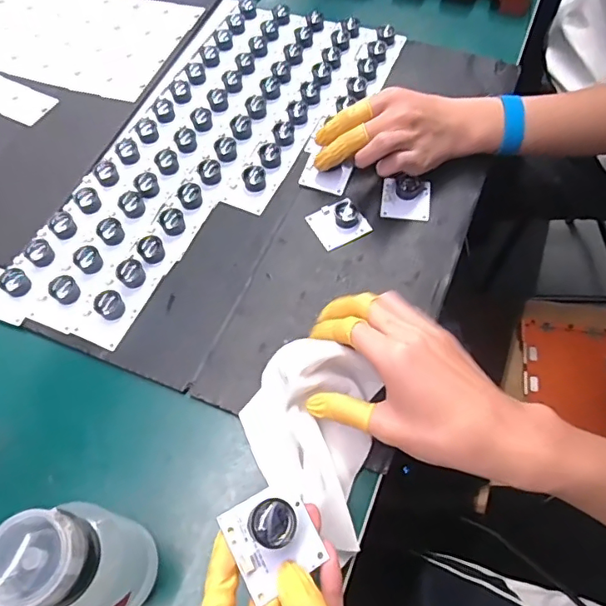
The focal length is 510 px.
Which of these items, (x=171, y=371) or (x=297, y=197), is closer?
(x=171, y=371)

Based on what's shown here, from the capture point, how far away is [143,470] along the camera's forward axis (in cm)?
37.0

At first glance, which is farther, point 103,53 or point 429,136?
point 103,53

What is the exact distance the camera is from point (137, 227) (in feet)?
1.55

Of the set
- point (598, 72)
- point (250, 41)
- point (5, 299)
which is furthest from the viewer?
point (598, 72)

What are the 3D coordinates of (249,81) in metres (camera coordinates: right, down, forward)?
(-0.060, -0.246, 0.567)

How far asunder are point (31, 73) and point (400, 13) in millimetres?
459

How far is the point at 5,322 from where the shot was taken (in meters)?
0.43

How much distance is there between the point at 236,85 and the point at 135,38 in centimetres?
17.2

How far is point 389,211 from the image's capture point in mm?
472

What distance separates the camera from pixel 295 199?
0.49 meters

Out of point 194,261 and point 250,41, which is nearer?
point 194,261

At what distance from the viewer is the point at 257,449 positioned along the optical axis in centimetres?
37.0

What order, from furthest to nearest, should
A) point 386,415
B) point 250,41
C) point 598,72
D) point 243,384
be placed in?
point 598,72
point 250,41
point 243,384
point 386,415

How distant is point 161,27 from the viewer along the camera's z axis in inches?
24.91

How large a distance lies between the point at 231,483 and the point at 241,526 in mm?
107

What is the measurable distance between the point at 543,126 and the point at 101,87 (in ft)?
1.56

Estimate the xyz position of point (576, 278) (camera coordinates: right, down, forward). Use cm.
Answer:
(71.4, -6.4, 133.1)

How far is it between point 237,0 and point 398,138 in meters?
0.37

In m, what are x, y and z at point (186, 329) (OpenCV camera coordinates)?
(-0.096, 0.022, 0.421)

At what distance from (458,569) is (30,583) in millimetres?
438

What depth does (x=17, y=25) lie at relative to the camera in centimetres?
64.8

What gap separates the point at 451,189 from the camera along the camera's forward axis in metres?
0.49
